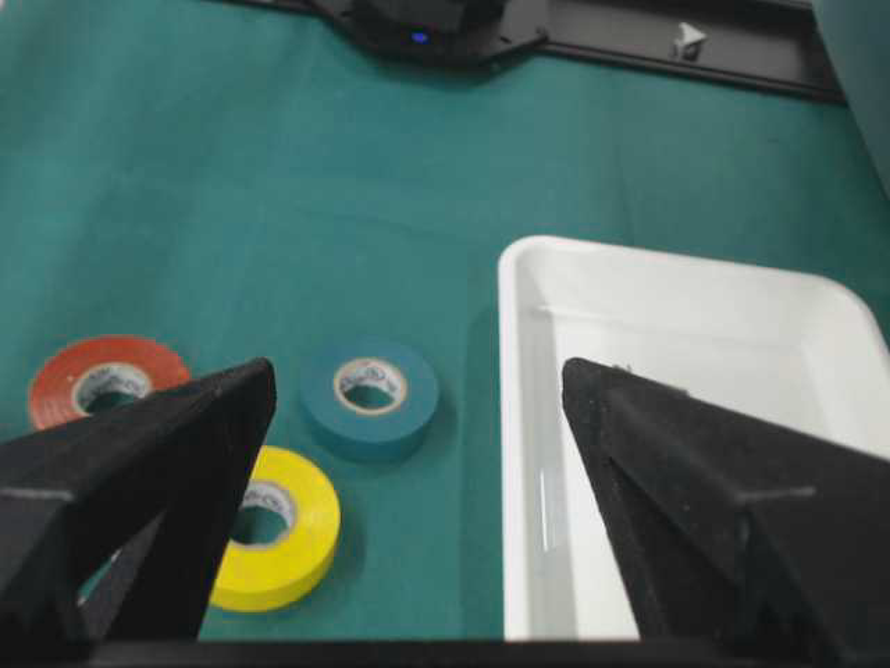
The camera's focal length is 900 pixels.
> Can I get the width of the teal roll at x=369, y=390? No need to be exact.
Approximately 7 centimeters.
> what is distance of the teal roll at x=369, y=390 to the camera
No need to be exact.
About 47 centimeters.
